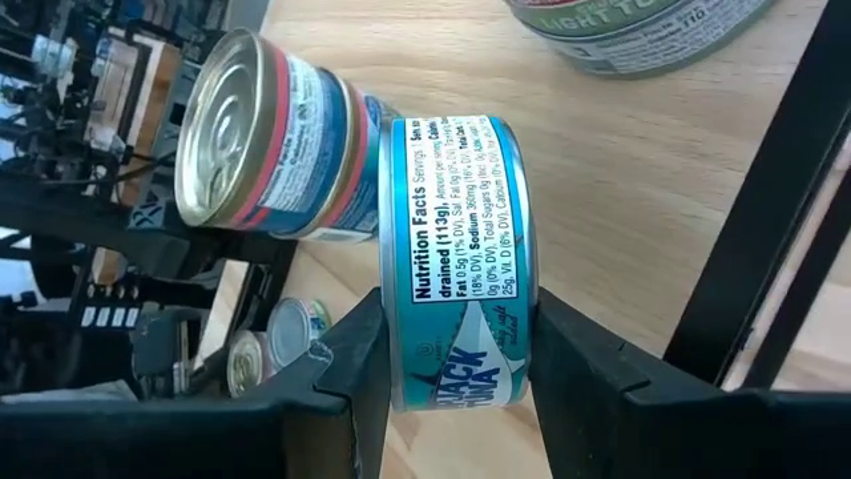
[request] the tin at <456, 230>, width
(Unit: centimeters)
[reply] around 3.3cm
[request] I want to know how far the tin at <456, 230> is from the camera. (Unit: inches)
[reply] around 3.5in
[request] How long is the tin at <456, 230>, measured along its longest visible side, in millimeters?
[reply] around 69mm
